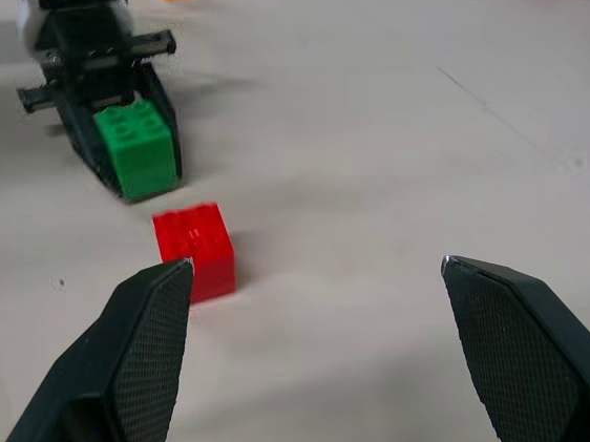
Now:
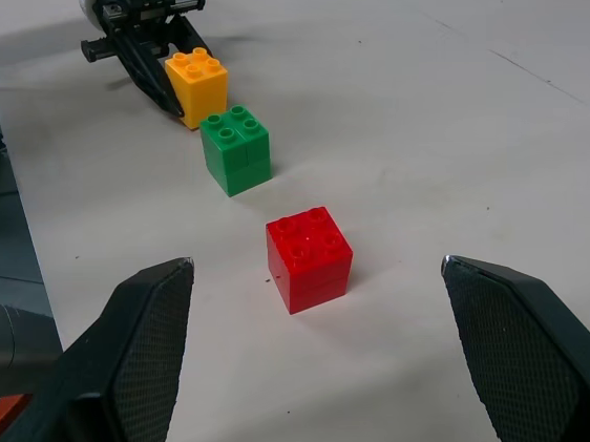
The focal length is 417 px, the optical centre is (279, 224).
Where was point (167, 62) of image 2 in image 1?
moved
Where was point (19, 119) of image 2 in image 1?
out of view
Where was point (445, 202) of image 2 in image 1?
[368, 207]
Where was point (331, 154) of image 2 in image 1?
[261, 150]
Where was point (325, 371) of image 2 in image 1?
[214, 372]
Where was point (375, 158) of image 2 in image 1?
[305, 157]
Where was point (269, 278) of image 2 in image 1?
hidden
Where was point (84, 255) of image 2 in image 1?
out of view
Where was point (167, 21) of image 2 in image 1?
moved
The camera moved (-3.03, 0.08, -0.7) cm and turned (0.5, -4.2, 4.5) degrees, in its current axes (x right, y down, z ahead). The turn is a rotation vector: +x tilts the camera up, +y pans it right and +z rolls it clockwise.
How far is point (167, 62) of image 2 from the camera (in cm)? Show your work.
Match in image 1: it moved, so can't triangulate
Depth ≈ 27.3 cm
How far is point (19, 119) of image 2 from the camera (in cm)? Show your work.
Match in image 1: out of view, so can't triangulate
Depth ≈ 31.0 cm
